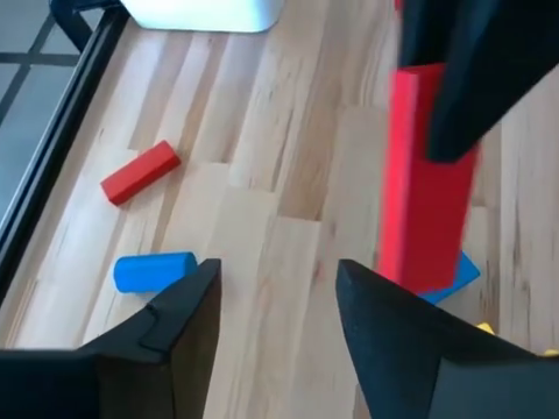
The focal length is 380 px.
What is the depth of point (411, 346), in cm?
6.9
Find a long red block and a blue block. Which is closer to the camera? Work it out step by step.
Long red block: at (158, 161), depth ≈ 35.1 cm
Blue block: at (146, 272), depth ≈ 29.9 cm
Comparison: 29.9 < 35.1
Closer to the camera: blue block
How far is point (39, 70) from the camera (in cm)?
179.6
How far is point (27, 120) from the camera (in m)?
1.68
